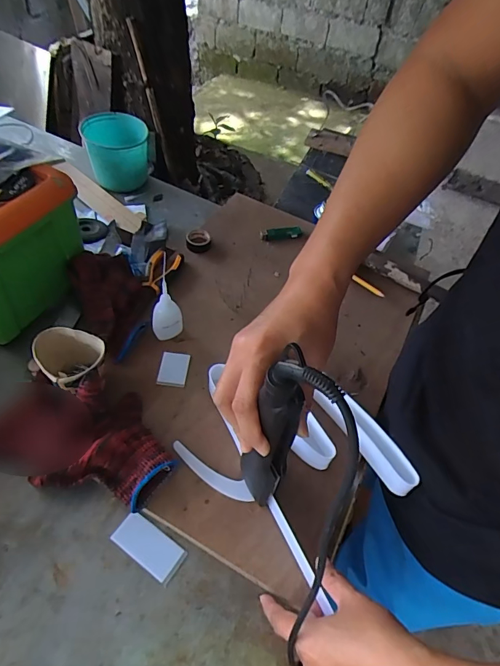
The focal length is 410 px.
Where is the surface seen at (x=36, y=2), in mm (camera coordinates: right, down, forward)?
(-890, -1380, 1718)

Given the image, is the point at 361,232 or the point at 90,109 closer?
the point at 361,232

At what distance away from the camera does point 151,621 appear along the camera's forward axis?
42.6cm

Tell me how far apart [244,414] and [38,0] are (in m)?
2.191

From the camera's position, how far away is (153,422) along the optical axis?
537 millimetres

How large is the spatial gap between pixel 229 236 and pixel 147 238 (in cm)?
15.2

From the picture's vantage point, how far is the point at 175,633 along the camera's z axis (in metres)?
0.422

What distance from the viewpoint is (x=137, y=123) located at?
0.796 meters

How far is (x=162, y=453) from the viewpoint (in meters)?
0.491

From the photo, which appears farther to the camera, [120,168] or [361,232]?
[120,168]

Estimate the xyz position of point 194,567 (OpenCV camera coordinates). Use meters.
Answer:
(-0.061, 0.260, 0.459)

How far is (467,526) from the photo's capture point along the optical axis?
0.423 metres

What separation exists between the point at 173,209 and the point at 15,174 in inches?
13.35

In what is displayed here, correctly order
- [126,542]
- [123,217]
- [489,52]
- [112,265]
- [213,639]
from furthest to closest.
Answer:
1. [123,217]
2. [112,265]
3. [126,542]
4. [213,639]
5. [489,52]

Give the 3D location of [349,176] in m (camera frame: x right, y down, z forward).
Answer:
(0.088, -0.140, 0.367)

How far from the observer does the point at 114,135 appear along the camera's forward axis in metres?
0.794

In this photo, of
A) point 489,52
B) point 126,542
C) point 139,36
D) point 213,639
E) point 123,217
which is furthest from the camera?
point 139,36

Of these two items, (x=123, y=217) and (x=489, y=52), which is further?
(x=123, y=217)

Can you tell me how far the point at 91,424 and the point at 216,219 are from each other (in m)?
0.470

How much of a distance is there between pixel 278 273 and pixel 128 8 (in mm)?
1138

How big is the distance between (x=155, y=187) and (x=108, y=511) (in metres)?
0.632

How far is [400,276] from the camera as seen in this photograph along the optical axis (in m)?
0.721

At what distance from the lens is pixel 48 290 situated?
621mm
